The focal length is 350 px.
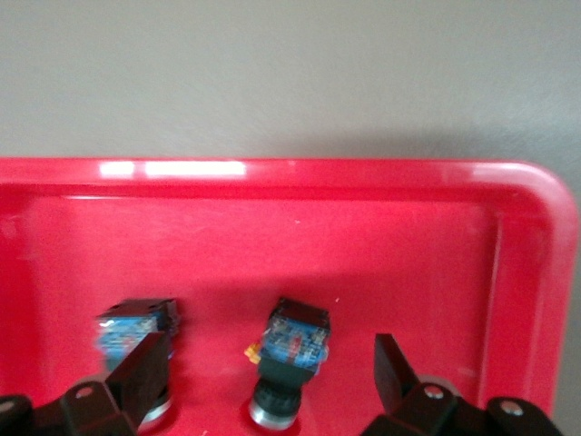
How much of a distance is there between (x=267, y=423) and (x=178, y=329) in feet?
0.256

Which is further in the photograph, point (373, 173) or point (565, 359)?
point (565, 359)

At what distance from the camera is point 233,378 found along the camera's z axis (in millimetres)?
229

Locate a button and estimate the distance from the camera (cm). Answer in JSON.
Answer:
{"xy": [292, 341], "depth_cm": 18.8}

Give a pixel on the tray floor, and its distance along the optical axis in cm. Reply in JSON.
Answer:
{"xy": [408, 263], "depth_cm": 20.8}

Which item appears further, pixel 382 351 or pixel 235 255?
pixel 235 255

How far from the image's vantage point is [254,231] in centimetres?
21.0

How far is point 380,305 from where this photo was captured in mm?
214

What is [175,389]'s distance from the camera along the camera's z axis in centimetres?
23.3

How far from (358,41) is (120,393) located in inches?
7.63

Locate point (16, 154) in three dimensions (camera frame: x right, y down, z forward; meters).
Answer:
(-0.167, -0.040, 0.211)

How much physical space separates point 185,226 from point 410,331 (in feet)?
0.497

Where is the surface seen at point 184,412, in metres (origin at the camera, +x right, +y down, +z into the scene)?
(-0.073, 0.129, 0.236)

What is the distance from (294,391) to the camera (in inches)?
7.74

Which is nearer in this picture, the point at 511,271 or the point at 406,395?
the point at 406,395

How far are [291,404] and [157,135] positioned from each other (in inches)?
6.76

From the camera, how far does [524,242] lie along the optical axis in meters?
0.185

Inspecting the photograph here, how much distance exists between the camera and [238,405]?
23.3 centimetres

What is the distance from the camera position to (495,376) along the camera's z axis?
0.207m
